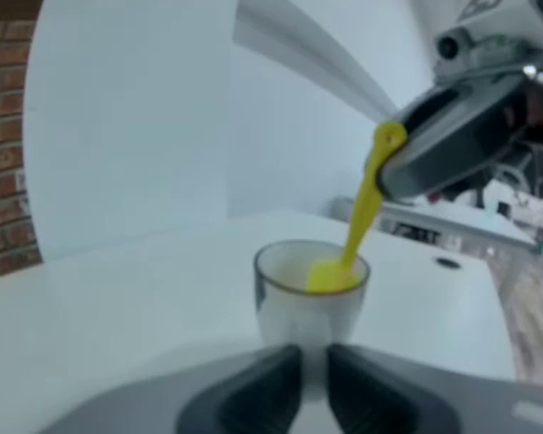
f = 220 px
the point at (244, 289) distance from lens (cm): 27.7
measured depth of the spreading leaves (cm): Spreading leaves not visible.
yellow brush position in the image: (352, 234)
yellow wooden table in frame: False.
